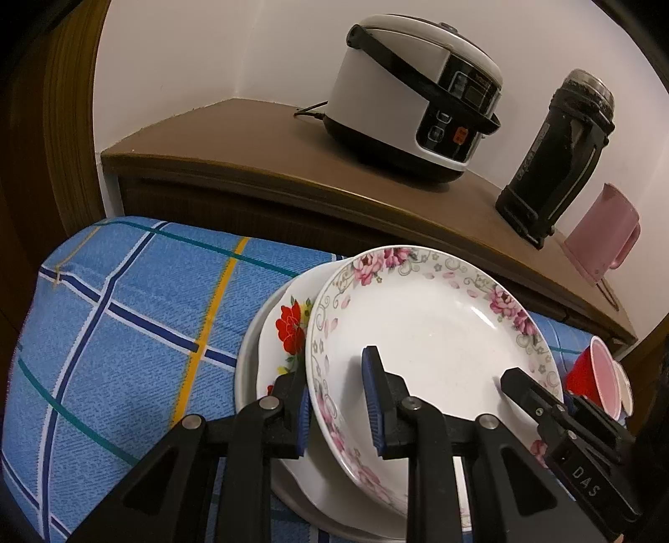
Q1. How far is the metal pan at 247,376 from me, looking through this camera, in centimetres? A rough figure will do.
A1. Around 12cm.

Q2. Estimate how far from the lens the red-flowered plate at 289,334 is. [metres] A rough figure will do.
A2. Around 0.13m.

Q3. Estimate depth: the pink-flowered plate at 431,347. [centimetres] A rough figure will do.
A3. Around 15cm.

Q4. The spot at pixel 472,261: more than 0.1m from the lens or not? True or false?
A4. True.

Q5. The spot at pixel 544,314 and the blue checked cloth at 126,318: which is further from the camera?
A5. The spot at pixel 544,314.

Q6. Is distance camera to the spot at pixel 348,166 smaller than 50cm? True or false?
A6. True.

